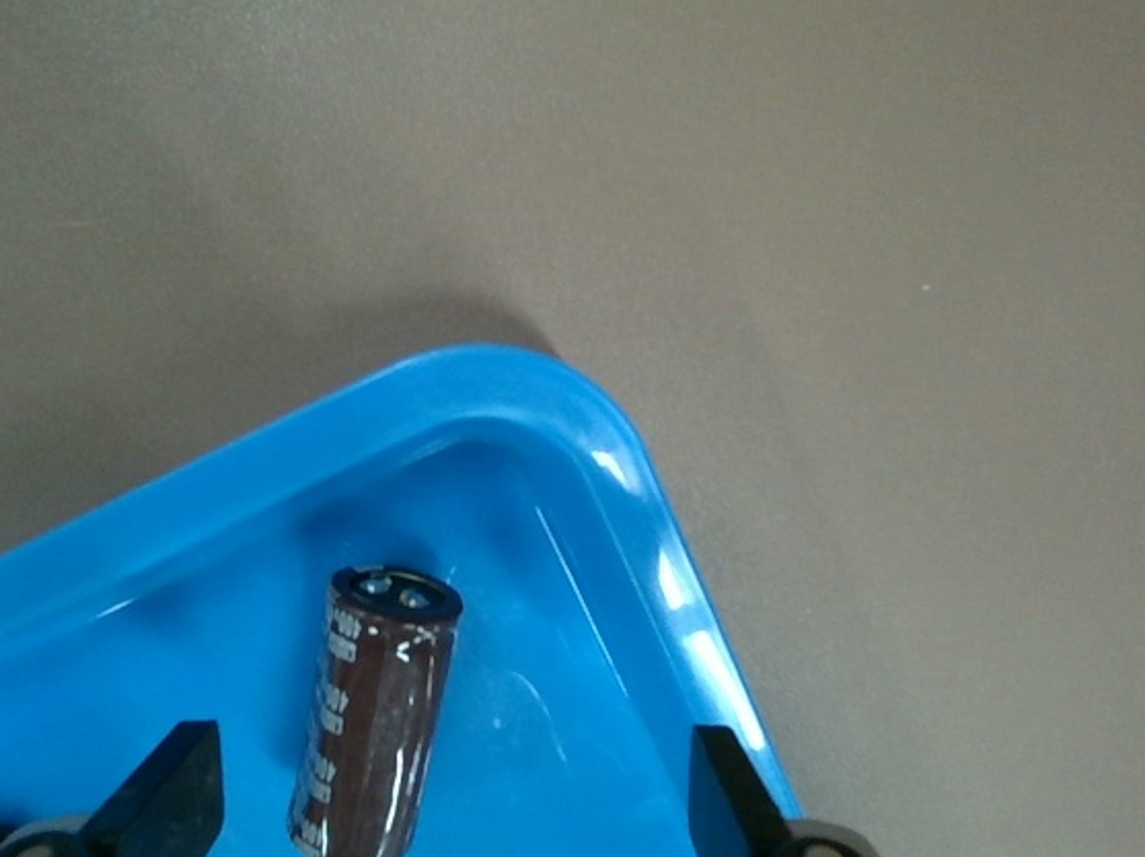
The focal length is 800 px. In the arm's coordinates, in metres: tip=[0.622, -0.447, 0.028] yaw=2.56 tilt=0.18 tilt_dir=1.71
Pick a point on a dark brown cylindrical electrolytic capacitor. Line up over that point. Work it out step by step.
Dark brown cylindrical electrolytic capacitor: at (373, 714)
Going straight down, the gripper lands at: (448, 694)
Error right in the picture ≈ -0.017 m
Error up in the picture ≈ 0.014 m (measured in the arm's xy plane; from this camera angle, the point appears below the landing spot)
Picture right, in the arm's axes = (cos(yaw), sin(yaw)) = (cos(2.56), sin(2.56)) = (-0.836, 0.549)
Picture up, in the arm's axes = (-sin(yaw), cos(yaw)) = (-0.549, -0.836)
Move = error right × picture right + error up × picture up = -0.017 × (-0.836, 0.549) + 0.014 × (-0.549, -0.836) = (0.007, -0.021) m
Goal = tip + move = (0.622, -0.447) + (0.007, -0.021) = (0.629, -0.468) m
Length of the move = √(0.007² + (-0.021)²) = 0.022 m
Lined up already (within 0.02 m)? 0.022 ≥ 0.02, so no
